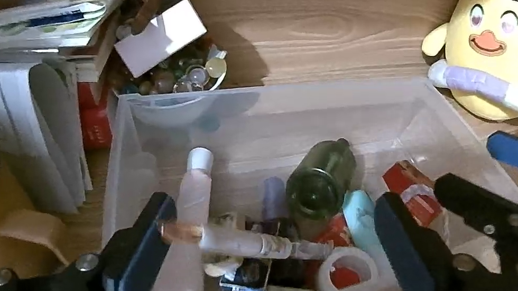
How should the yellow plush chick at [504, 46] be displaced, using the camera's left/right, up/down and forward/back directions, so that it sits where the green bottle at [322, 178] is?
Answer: Left 8.7 in, down 4.5 in, back 3.1 in
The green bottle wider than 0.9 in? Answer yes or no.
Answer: Yes
